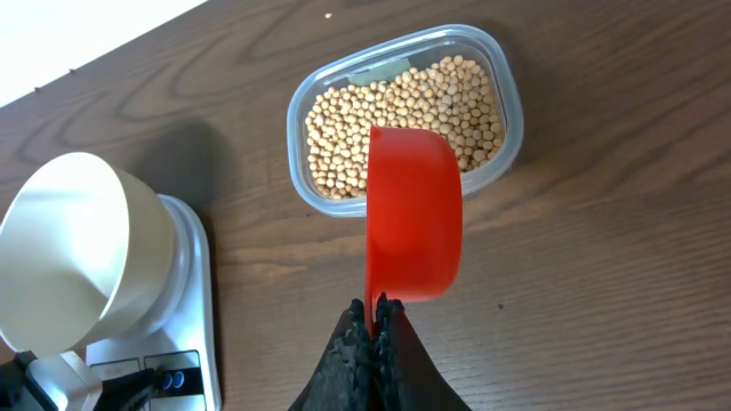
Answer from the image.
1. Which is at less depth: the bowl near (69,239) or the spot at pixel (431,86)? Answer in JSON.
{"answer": "spot at pixel (431,86)"}
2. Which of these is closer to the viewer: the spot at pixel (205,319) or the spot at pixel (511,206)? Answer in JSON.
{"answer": "spot at pixel (511,206)"}
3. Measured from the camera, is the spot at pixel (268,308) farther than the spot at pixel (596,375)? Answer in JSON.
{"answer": true}
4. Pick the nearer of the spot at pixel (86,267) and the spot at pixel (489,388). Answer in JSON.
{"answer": "spot at pixel (489,388)"}
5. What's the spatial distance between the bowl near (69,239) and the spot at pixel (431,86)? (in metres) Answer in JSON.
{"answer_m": 0.373}
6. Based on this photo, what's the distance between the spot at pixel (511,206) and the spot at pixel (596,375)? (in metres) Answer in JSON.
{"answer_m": 0.125}
